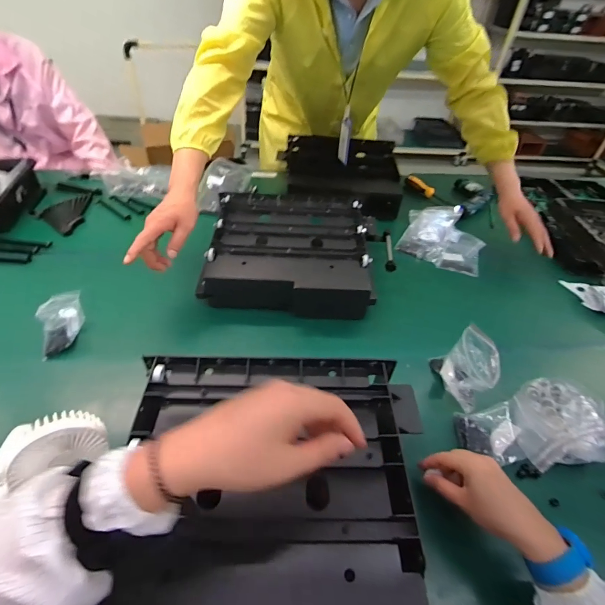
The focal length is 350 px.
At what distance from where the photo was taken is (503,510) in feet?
1.256

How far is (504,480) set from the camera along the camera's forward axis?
40.4 centimetres

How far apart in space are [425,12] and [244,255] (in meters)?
0.672

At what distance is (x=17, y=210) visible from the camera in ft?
3.169

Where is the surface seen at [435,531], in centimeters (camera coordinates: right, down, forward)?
(17.3, 29.8, 46.0)

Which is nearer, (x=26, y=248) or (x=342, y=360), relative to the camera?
(x=342, y=360)

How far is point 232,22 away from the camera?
0.723 metres

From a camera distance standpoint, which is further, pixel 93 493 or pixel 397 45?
pixel 397 45

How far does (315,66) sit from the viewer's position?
879mm

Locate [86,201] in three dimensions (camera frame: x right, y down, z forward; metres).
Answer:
(-0.631, -0.295, 1.034)

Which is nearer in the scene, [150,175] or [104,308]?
[104,308]

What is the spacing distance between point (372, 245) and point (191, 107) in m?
0.477

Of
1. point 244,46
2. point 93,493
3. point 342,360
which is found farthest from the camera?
point 244,46

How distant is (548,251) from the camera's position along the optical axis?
2.613 ft

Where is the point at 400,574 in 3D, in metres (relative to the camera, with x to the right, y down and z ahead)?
(0.094, 0.262, 0.340)

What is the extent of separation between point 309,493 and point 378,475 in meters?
0.081

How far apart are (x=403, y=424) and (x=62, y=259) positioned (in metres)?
0.844

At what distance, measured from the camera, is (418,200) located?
118.1 centimetres

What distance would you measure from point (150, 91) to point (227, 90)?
2.085 meters

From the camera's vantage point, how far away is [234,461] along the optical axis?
0.249 meters

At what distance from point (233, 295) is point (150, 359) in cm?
25.3

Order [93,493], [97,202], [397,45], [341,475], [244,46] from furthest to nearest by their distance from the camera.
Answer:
1. [97,202]
2. [397,45]
3. [244,46]
4. [341,475]
5. [93,493]

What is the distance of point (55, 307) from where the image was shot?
61.4cm
